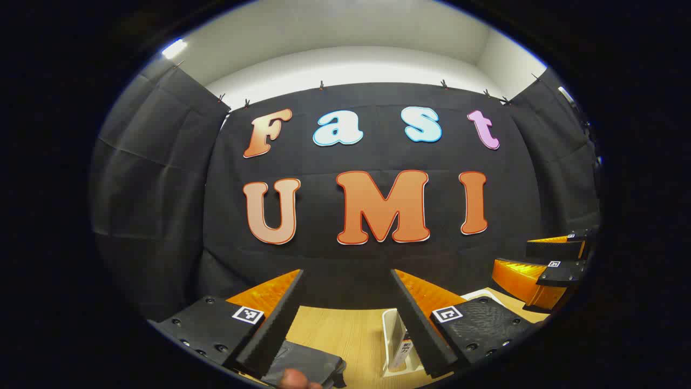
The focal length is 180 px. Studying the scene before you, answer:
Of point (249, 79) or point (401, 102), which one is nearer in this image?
point (401, 102)

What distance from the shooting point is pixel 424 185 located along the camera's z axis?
67.3 centimetres

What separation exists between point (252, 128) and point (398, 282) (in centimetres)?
115.5

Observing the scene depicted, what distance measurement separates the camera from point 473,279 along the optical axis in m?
0.530

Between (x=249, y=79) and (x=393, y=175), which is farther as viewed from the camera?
(x=249, y=79)

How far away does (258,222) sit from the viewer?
790 millimetres

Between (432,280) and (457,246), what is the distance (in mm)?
219

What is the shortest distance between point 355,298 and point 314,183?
2.057 ft

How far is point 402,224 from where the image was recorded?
661 mm

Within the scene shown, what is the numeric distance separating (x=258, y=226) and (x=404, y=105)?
105.5 cm

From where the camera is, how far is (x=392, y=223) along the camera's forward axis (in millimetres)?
668

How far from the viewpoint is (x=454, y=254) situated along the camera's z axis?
609 mm

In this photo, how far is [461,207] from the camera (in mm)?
614

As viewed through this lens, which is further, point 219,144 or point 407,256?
point 219,144

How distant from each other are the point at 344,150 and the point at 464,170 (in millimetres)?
557

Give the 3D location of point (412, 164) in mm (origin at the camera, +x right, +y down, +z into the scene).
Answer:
(301, -162, 705)

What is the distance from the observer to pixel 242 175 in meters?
0.865

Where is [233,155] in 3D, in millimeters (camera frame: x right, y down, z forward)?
(-698, -294, 901)

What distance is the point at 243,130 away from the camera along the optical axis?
927 mm

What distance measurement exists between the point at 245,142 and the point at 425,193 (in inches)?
41.72

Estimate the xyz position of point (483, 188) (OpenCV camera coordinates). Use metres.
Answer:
(0.603, -0.040, 0.565)
